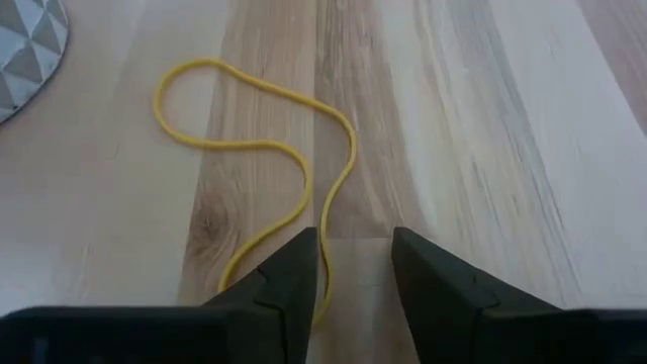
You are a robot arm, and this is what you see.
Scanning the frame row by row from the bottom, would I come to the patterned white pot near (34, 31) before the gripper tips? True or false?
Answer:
false
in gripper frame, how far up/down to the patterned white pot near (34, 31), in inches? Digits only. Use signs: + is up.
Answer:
2.6
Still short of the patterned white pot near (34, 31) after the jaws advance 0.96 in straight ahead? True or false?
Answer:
true
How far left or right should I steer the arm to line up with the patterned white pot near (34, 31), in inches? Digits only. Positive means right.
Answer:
-4.9
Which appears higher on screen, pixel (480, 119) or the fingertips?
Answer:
pixel (480, 119)
